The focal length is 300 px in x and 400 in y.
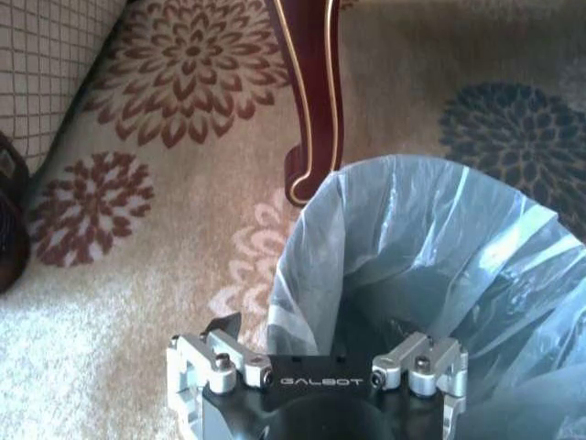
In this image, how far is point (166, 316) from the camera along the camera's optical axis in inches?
19.53

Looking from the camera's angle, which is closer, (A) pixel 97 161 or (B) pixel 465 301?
(B) pixel 465 301

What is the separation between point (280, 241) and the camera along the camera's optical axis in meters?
0.56

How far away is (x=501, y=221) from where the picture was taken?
0.744ft

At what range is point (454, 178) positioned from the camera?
0.23 meters

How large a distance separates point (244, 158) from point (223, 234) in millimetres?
164

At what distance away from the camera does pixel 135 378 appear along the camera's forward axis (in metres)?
0.45

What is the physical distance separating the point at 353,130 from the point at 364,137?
0.03 metres

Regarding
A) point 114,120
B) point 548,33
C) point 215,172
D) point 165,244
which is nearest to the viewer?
point 165,244

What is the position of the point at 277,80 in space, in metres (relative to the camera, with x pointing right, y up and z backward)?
(-0.050, 0.291, -0.814)

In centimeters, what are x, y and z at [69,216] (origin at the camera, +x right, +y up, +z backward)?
(-46.2, 0.8, -60.3)

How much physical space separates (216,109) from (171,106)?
11.9 centimetres

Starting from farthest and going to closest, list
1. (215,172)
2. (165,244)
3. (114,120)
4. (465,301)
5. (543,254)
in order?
(114,120)
(215,172)
(165,244)
(465,301)
(543,254)

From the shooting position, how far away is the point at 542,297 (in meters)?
0.22

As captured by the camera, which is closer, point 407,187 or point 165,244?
point 407,187

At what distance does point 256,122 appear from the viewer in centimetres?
73.6

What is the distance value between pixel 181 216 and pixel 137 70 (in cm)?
47.0

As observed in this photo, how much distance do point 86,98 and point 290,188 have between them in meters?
0.64

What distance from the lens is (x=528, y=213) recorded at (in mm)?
218

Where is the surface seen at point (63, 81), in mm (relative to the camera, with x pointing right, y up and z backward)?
(-503, 229, -641)

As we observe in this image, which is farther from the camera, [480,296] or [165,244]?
[165,244]

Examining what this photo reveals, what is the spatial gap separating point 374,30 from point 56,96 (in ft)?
2.81

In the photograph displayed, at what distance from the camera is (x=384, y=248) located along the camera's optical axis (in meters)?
0.25
